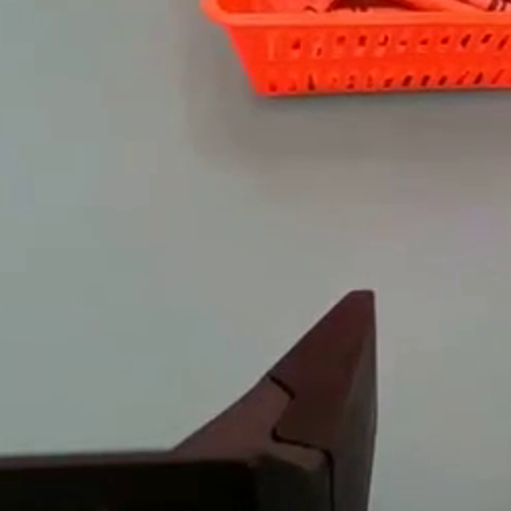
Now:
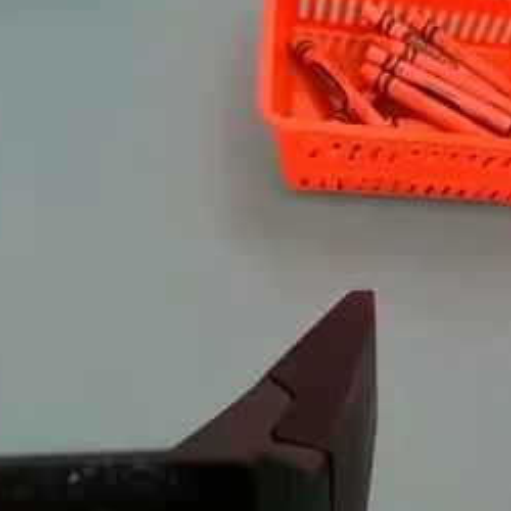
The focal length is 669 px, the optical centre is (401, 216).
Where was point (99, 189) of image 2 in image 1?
[57, 118]
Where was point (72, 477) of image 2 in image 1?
on the gripper
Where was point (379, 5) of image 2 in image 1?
out of view
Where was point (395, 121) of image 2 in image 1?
[363, 9]
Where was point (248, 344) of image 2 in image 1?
[231, 262]
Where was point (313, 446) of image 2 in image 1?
on the gripper
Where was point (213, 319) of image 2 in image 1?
[192, 241]
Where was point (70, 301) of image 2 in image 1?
[41, 237]
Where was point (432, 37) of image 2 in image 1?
out of view
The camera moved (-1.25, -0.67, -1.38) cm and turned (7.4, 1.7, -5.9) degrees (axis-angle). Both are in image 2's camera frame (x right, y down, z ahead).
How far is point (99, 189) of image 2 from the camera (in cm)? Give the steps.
Match in image 1: (57, 118)
Lens distortion: small
Without the rotation = (57, 118) rotated by (-7.4, -1.7, 5.9) degrees = (44, 168)
Shift in x = 44 − 99 = -55 px
Pixels from centre = 44 − 401 = -357 px
Depth = (focal length × move right − pixels from centre × move ahead) / shift = (669 × (-1.25) − (-357) × (-1.38)) / (-55) = (-836.25 − 492.66) / (-55) = -1328.91 / (-55) = 24.2 cm
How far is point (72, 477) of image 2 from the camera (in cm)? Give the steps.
Match in image 1: it moves with the camera, so can't triangulate
Estimated depth ≈ 3.7 cm
